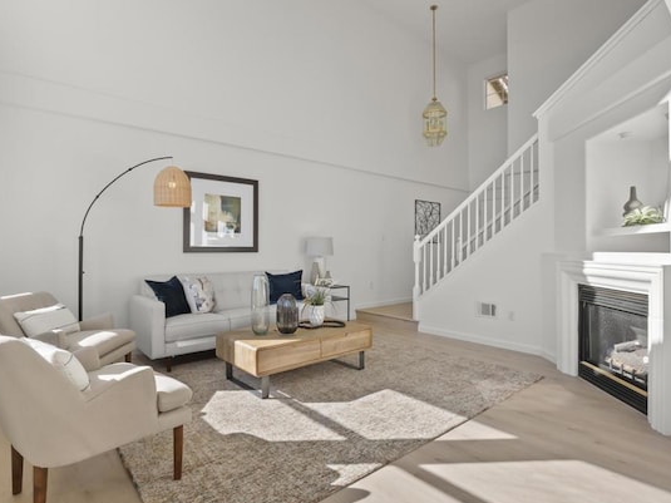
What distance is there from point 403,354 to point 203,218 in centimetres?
299

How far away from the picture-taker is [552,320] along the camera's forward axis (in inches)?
172

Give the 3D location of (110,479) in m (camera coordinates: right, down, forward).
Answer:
(-1.18, 1.20, 2.17)

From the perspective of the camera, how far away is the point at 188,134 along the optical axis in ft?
16.8

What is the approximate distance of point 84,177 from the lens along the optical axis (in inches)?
173

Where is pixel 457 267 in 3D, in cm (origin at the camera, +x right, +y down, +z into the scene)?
(162, 22, 541)

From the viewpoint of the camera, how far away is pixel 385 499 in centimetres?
198

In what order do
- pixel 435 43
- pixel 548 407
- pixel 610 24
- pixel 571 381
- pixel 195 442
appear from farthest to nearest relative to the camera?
pixel 435 43 > pixel 610 24 > pixel 571 381 > pixel 548 407 > pixel 195 442

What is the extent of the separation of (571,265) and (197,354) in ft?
13.1

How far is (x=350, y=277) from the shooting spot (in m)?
7.02

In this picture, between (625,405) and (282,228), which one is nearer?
(625,405)

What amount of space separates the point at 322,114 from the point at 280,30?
4.28 feet

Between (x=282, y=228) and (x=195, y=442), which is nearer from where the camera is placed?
(x=195, y=442)

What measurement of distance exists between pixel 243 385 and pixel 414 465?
1.78m

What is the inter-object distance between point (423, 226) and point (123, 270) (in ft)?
18.1

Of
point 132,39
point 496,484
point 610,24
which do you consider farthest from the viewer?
point 610,24

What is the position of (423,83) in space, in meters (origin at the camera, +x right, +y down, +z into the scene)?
(1.75, -3.35, 8.20)

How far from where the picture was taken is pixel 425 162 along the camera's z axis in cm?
825

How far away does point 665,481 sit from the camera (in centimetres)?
211

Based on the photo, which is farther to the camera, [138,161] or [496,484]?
[138,161]

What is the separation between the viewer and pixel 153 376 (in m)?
2.04

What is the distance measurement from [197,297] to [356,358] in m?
1.88

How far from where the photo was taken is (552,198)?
442 centimetres
